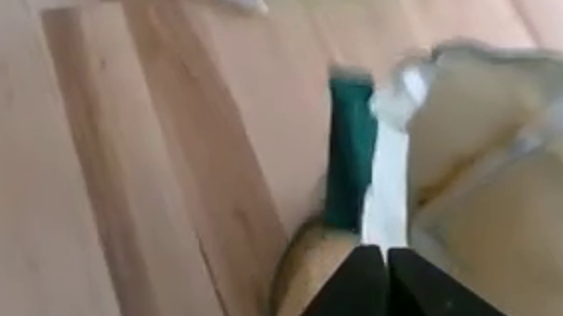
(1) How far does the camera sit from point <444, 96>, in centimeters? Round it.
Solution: 25 cm
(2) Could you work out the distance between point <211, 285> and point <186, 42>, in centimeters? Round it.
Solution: 14 cm
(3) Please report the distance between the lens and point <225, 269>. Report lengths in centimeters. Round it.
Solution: 32 cm
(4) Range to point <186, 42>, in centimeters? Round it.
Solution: 38 cm
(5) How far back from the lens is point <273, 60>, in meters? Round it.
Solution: 0.39 m
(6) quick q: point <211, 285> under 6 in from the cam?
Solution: no
